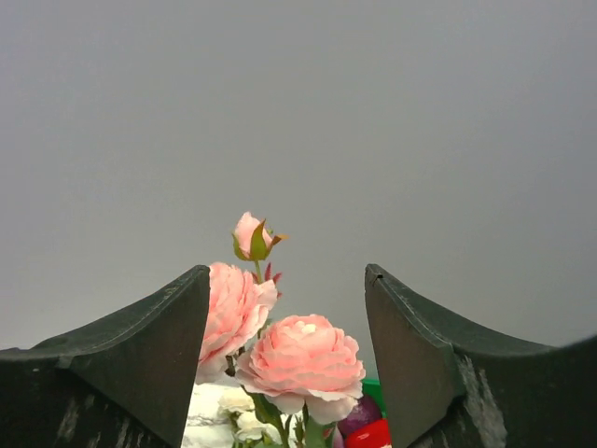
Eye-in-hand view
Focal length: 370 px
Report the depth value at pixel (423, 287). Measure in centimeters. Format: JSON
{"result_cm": 57.4}
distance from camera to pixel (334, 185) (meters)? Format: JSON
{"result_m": 0.531}
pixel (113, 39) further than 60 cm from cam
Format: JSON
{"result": false}
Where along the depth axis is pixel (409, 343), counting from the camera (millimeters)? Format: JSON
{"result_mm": 87}
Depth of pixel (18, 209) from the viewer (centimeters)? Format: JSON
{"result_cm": 60.9}
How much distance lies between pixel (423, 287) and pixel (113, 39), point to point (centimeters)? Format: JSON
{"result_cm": 56.5}
